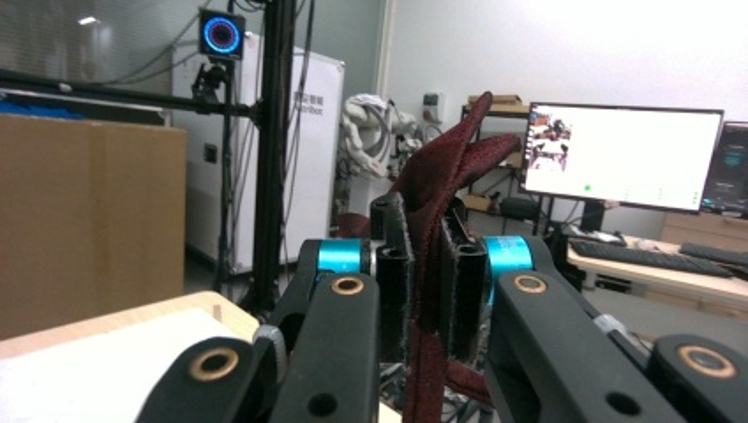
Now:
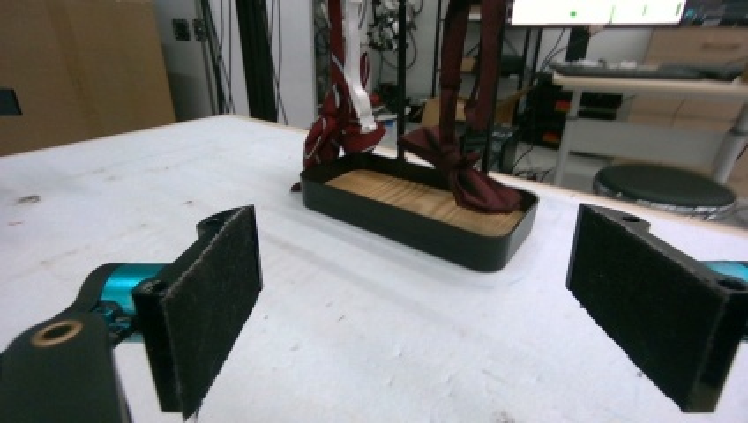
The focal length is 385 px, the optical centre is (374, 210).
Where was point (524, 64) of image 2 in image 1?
[540, 209]
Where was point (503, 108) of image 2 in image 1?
hidden
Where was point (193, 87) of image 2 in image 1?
[210, 204]
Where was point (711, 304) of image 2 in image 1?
on the gripper
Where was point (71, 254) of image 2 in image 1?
out of view
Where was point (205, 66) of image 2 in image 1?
[225, 187]
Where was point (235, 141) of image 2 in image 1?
hidden
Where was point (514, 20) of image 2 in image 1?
[527, 186]
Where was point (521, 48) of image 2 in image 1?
[536, 194]
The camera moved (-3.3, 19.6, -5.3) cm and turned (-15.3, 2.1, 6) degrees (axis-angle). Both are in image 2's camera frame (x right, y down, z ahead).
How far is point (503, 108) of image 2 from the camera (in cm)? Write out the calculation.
Match in image 1: hidden, so can't triangulate
Depth by eye ≈ 243.0 cm
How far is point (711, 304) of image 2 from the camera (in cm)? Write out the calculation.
Match in image 1: it moves with the camera, so can't triangulate
Depth by eye ≈ 6.1 cm
